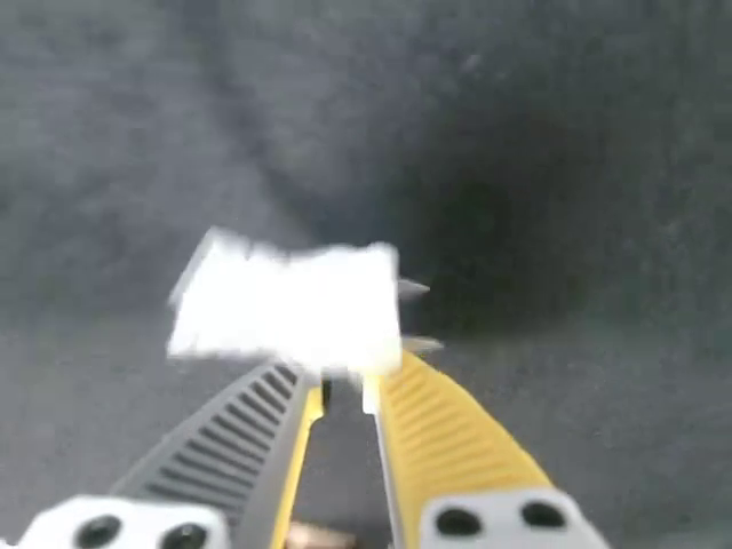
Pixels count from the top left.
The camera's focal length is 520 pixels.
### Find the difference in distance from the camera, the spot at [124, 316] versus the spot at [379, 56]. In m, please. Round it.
0.04 m

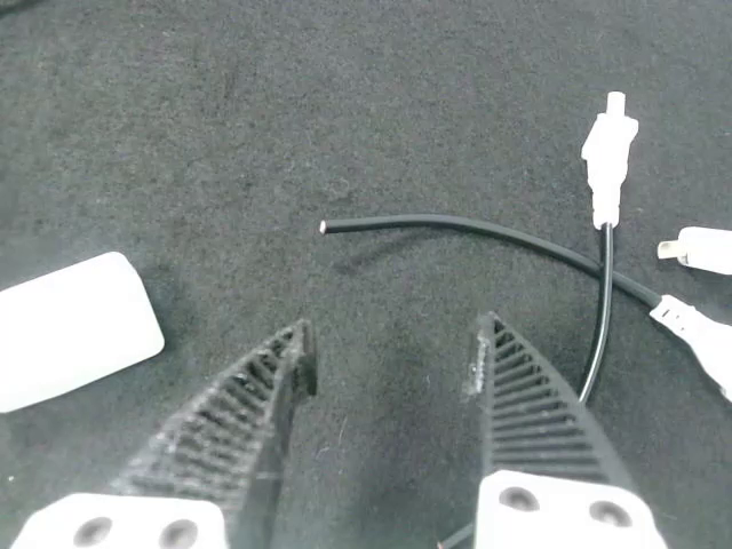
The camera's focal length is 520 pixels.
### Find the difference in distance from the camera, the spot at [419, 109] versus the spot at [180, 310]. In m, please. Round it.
0.04 m

